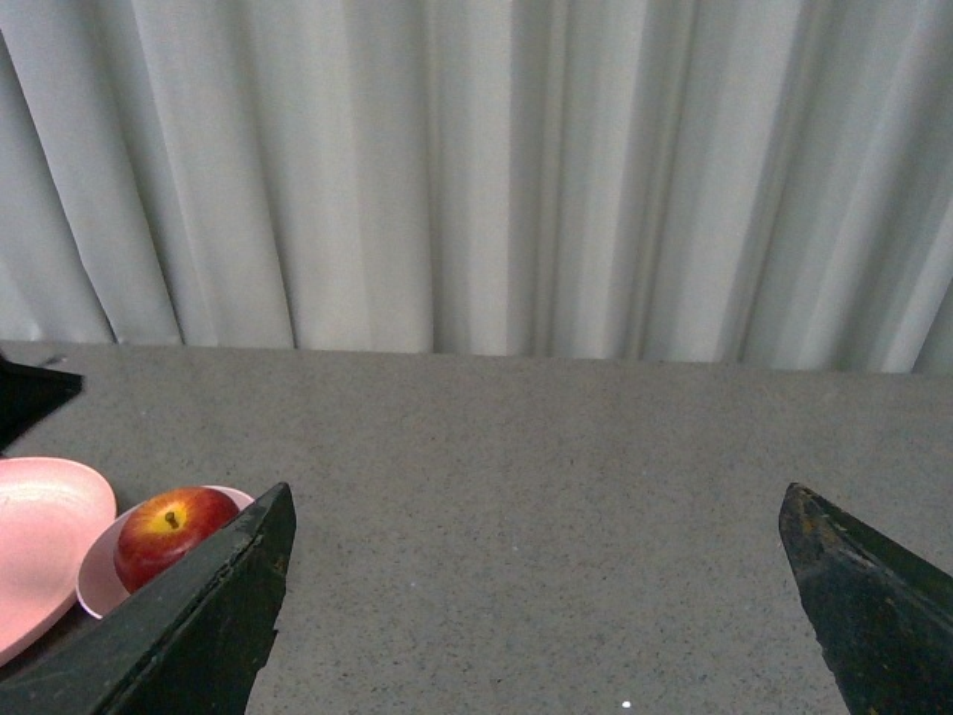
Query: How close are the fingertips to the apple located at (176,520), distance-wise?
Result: 361mm.
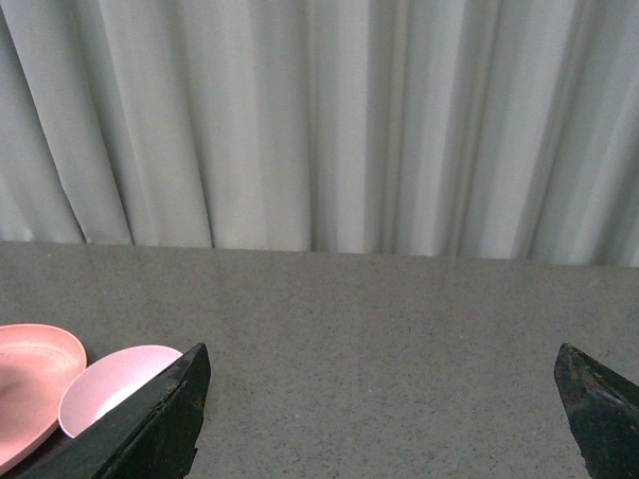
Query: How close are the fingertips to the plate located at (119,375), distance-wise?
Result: 440mm.
